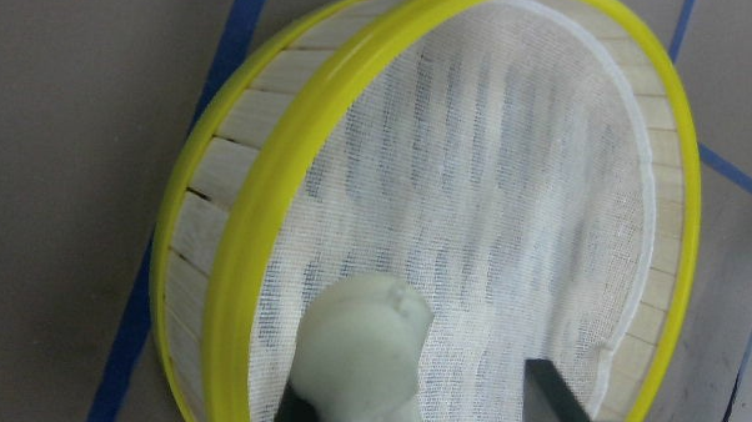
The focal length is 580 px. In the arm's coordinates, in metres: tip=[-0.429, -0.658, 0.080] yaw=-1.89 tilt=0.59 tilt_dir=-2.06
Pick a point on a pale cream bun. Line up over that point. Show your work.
Pale cream bun: at (362, 370)
Going straight down, the gripper lands at: (296, 299)
Offset right in the picture ≈ -0.024 m (as if seen from straight overhead; perspective puts the point's pixel right of the landing spot)
Offset up in the picture ≈ 0.017 m (as if seen from straight overhead; perspective puts the point's pixel below the landing spot)
Picture right, in the arm's axes = (cos(yaw), sin(yaw)) = (cos(-1.89), sin(-1.89)) = (-0.314, -0.949)
Picture up, in the arm's axes = (-sin(yaw), cos(yaw)) = (0.949, -0.314)
Move = offset right × picture right + offset up × picture up = -0.024 × (-0.314, -0.949) + 0.017 × (0.949, -0.314) = (0.024, 0.017) m
Goal = tip + move = (-0.429, -0.658) + (0.024, 0.017) = (-0.405, -0.641) m
Distance to move = √(0.024² + 0.017²) = 0.029 m
Lined up to begin with (within 0.02 m)? 0.029 ≥ 0.02, so no
